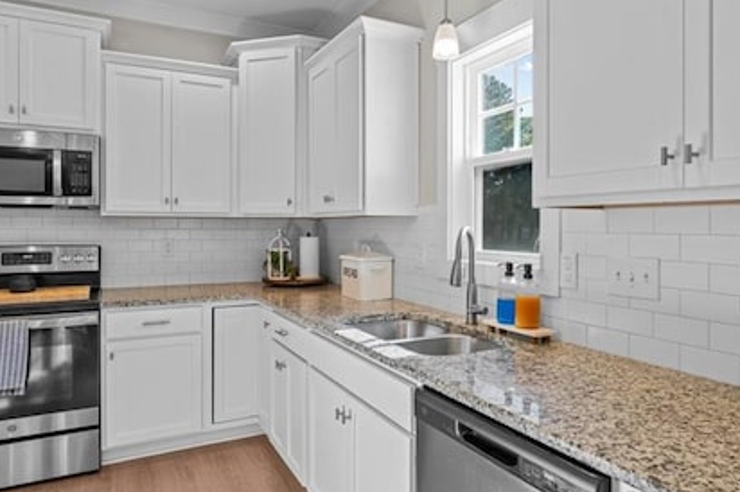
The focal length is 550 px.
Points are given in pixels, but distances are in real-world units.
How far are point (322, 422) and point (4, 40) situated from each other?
2596 millimetres

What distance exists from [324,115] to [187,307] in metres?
1.33

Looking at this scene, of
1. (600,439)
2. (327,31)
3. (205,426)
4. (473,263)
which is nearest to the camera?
(600,439)

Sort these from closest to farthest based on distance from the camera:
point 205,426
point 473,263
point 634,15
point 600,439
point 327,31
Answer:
point 600,439 → point 634,15 → point 473,263 → point 205,426 → point 327,31

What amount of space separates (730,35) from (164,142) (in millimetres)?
3033

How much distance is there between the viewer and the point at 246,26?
384 cm

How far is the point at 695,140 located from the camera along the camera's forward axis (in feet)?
3.90

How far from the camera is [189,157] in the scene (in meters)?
3.45

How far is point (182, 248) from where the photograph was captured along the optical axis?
3766 millimetres

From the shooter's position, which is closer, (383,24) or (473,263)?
(473,263)

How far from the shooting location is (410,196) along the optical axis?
2.84m

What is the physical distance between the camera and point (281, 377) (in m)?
2.83

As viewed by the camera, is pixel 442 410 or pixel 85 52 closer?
pixel 442 410

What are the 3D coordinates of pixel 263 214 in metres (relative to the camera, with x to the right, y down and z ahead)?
(-0.69, -0.21, 3.57)

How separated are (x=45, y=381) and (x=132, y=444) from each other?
57 cm

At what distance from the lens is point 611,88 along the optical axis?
54.3 inches

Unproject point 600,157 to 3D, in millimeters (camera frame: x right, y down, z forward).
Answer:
(602, -233, 1423)

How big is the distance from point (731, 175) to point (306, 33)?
11.4 ft

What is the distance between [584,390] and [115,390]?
249cm

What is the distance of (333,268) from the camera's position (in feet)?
12.6

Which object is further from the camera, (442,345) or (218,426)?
(218,426)

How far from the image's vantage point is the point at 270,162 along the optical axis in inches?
138

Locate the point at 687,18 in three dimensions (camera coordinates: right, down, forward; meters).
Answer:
(0.70, -0.50, 1.19)
